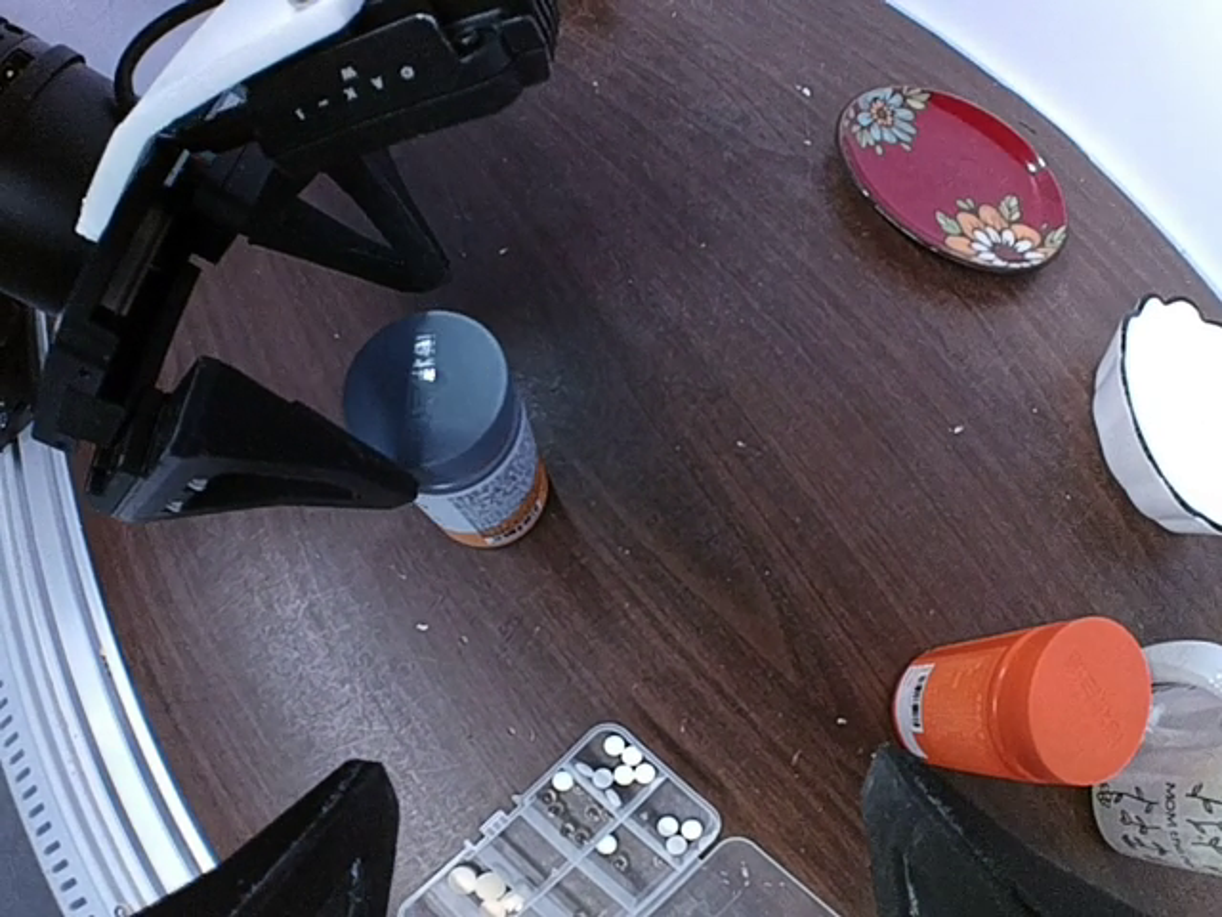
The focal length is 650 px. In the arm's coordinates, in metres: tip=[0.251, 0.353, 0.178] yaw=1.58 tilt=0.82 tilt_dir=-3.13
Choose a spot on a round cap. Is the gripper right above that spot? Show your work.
Round cap: pixel (1075, 692)
Going straight down, the gripper lands at: (633, 749)
Gap right in the image ≈ 0.129 m
Gap up in the image ≈ 0.007 m
Image right, in the arm's axes = (cos(yaw), sin(yaw)) = (cos(1.58), sin(1.58)) = (-0.009, 1.000)
Image up, in the arm's axes = (-sin(yaw), cos(yaw)) = (-1.000, -0.009)
Move = gap right × image right + gap up × image up = 0.129 × (-0.009, 1.000) + 0.007 × (-1.000, -0.009) = (-0.008, 0.129) m
Target = tip + move = (0.251, 0.353) + (-0.008, 0.129) = (0.243, 0.482) m
Length of the move = √((-0.008)² + 0.129²) = 0.129 m
Lined up (within 0.02 m)? 0.129 ≥ 0.02, so no
